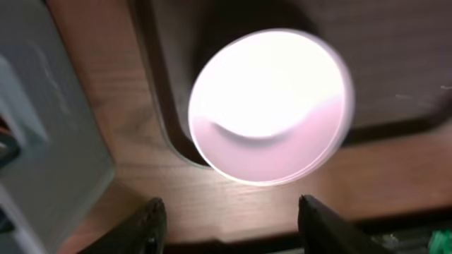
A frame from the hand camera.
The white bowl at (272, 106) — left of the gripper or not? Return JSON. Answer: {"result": false}
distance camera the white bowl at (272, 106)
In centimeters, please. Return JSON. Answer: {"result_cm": 20.5}
